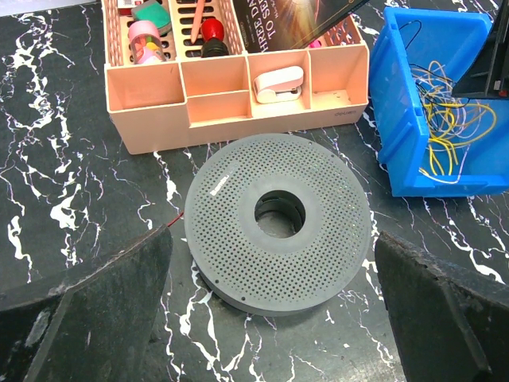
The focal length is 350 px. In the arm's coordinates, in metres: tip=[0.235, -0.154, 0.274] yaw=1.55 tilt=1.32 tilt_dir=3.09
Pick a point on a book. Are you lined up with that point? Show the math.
Book: at (281, 24)
Where the gripper would land, going straight down: (245, 300)
Error right in the image ≈ 0.030 m
Error up in the image ≈ 0.344 m
Image right, in the arm's axes = (cos(yaw), sin(yaw)) = (cos(1.55), sin(1.55)) = (0.021, 1.000)
Image up, in the arm's axes = (-sin(yaw), cos(yaw)) = (-1.000, 0.021)
Move = error right * image right + error up * image up = 0.030 * (0.021, 1.000) + 0.344 * (-1.000, 0.021) = (-0.343, 0.037) m
New position = tip + move = (0.235, -0.154) + (-0.343, 0.037) = (-0.108, -0.117) m
Length of the move = sqrt((-0.343)^2 + 0.037^2) = 0.345 m
Lined up (within 0.02 m)? 0.345 >= 0.02, so no
